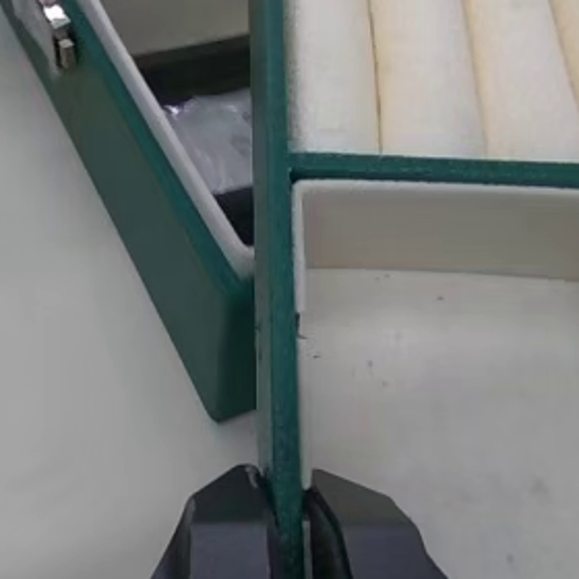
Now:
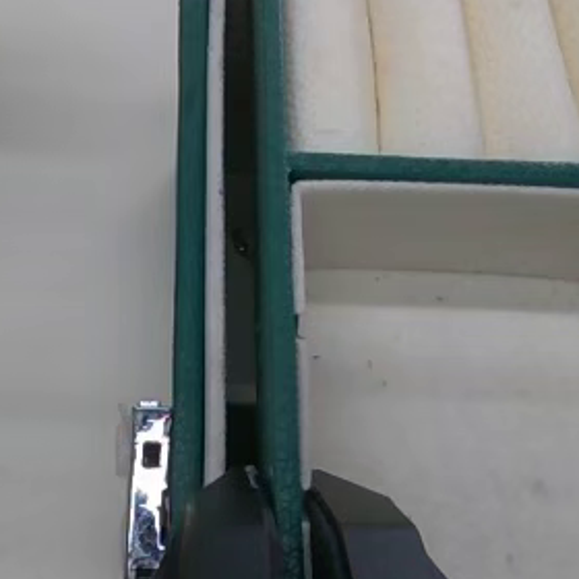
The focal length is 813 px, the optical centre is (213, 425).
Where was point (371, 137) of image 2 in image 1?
moved
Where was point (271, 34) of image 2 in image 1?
moved
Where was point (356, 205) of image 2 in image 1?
moved
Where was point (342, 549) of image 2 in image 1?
on the gripper
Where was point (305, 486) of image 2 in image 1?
on the gripper
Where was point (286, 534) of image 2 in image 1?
on the gripper
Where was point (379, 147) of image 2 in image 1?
moved
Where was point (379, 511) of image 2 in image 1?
on the gripper
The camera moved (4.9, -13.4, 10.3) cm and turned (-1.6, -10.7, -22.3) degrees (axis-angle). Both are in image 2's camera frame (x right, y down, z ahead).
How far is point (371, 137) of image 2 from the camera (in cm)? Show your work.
Match in image 1: it moved, so can't triangulate
Depth by eye ~ 12.5 cm
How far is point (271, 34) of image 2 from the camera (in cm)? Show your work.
Match in image 1: it moved, so can't triangulate
Depth by eye ~ 12.0 cm
